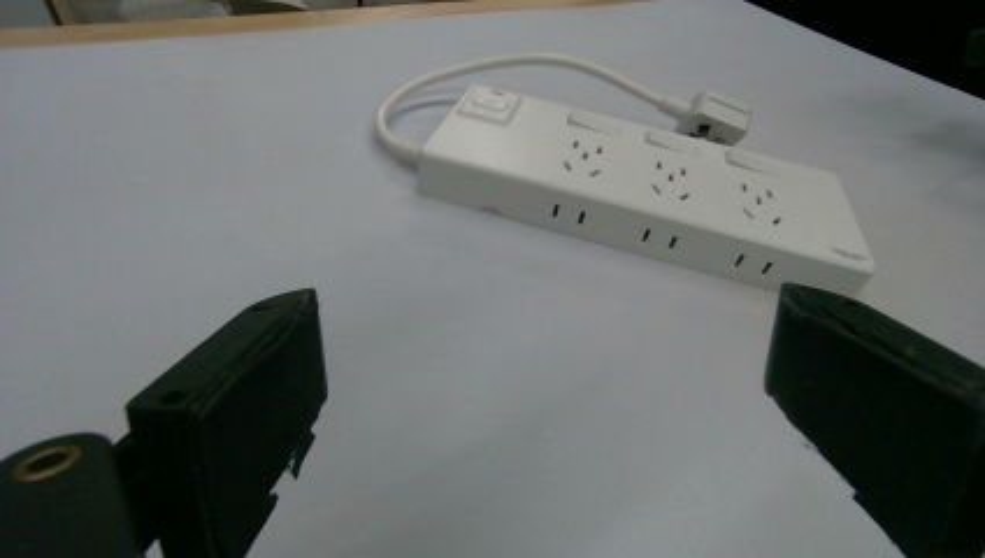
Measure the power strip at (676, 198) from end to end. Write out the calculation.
True size ≈ 21.1 cm
Edge pixels: (433, 134), (867, 248)
Size in the image = √((867 - 433)² + (248 - 134)²) = 449 px
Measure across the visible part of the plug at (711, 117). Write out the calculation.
True size ≈ 3.7 cm
Edge pixels: (687, 109), (747, 129)
Size in the image = √((747 - 687)² + (129 - 109)²) = 63 px
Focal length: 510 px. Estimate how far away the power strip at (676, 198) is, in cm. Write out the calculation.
Depth = focal length · true size / size in the image = 510 · 21.1 / 449 = 24.0 cm
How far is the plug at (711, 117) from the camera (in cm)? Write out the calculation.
Depth = focal length · true size / size in the image = 510 · 3.7 / 63 = 30.0 cm
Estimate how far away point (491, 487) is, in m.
0.154
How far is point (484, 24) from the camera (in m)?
0.441
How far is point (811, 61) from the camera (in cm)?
48.6
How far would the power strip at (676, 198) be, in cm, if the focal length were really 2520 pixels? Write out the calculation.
Depth = focal length · true size / size in the image = 2520 · 21.1 / 449 = 118.4 cm
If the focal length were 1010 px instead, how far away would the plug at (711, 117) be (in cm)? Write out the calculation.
Depth = focal length · true size / size in the image = 1010 · 3.7 / 63 = 59.3 cm
